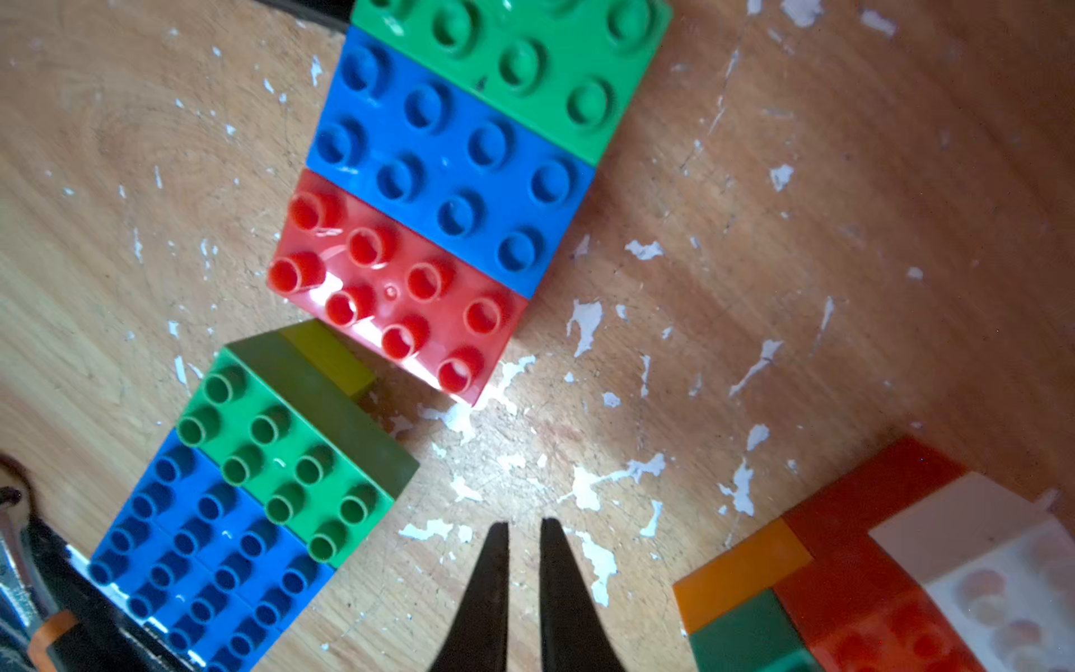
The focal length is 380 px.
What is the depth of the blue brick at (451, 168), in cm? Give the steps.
Physical size ~ 6.8 cm
Edge pixels: (328, 95), (563, 234)
Apparent size = sqrt((563 - 328)**2 + (234 - 95)**2) = 273 px
Depth = focal length * physical size / apparent size = 380 * 6.8 / 273 = 9.5 cm
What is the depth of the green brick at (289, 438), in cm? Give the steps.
Physical size ~ 6.1 cm
Edge pixels: (211, 369), (380, 519)
Apparent size = sqrt((380 - 211)**2 + (519 - 369)**2) = 226 px
Depth = focal length * physical size / apparent size = 380 * 6.1 / 226 = 10.3 cm
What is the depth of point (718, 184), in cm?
12.0
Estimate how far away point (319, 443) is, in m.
0.111
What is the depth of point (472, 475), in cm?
14.8
